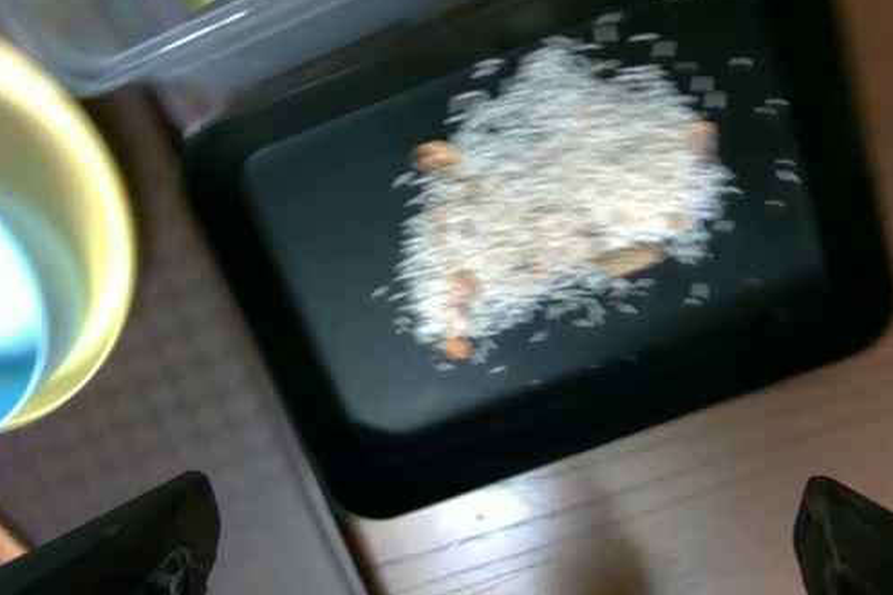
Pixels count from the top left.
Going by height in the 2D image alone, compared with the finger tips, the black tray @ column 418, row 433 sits higher.
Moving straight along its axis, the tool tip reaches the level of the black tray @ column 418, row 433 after 17.9 centimeters.
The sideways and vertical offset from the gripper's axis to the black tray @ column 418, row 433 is 4.3 centimeters left and 11.2 centimeters down.
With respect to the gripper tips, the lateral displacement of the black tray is 4.3 centimeters left.
